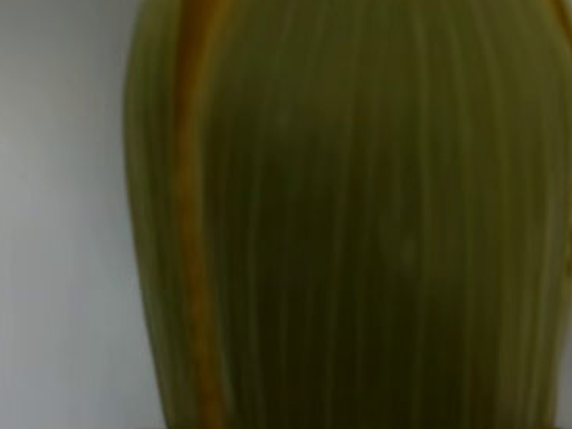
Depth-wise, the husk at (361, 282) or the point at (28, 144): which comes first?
the husk at (361, 282)
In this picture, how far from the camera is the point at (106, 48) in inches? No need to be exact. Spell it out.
six inches
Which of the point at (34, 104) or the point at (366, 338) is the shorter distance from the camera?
the point at (366, 338)
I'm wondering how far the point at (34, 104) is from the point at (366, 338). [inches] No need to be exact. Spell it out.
three inches
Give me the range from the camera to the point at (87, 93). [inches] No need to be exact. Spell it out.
six inches
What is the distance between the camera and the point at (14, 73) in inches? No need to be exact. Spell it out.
six inches
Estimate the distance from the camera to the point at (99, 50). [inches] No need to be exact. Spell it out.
six inches
